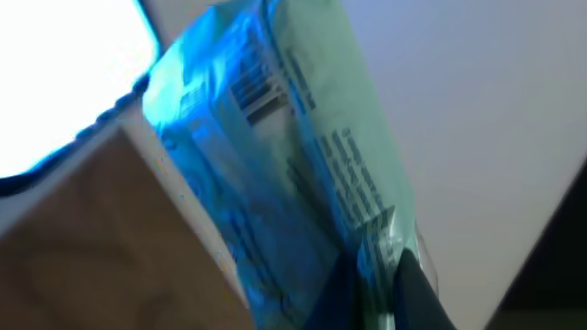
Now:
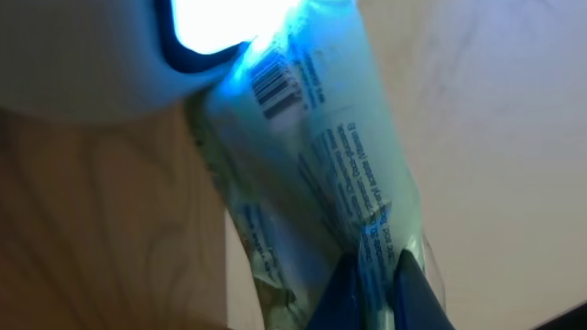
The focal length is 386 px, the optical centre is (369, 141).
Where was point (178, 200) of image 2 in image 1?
[152, 275]
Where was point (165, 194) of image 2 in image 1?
[133, 276]
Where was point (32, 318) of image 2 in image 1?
out of view
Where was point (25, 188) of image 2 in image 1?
out of view
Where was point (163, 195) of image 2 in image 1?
[132, 278]
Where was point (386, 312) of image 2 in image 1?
on the gripper
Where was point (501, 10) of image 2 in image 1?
out of view
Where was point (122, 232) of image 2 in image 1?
[100, 325]
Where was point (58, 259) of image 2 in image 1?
out of view
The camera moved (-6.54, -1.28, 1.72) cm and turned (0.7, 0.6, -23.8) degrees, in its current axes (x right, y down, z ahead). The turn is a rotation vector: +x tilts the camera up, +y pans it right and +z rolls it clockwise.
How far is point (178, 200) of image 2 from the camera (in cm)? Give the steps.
In image 1: (152, 275)
Lens distortion: small
Without the rotation = (152, 275) rotated by (-0.7, -0.6, 23.8) degrees = (109, 180)
Disparity in x = 109 - 178 = -69 px
Pixels from centre = 109 - 369 = -260 px
Depth = (focal length × move right - pixels from centre × move ahead) / disparity = (386 × (-6.54) - (-260) × 1.72) / (-69) = (-2524.44 - (-447.2)) / (-69) = -2077.24 / (-69) = 30.1 cm
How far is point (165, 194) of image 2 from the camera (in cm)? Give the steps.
In image 1: (133, 276)
Lens distortion: small
Without the rotation = (133, 276) rotated by (-0.7, -0.6, 23.8) degrees = (91, 173)
Disparity in x = 91 - 165 = -74 px
Pixels from centre = 91 - 369 = -278 px
Depth = (focal length × move right - pixels from centre × move ahead) / disparity = (386 × (-6.54) - (-278) × 1.72) / (-74) = (-2524.44 - (-478.16)) / (-74) = -2046.28 / (-74) = 27.7 cm
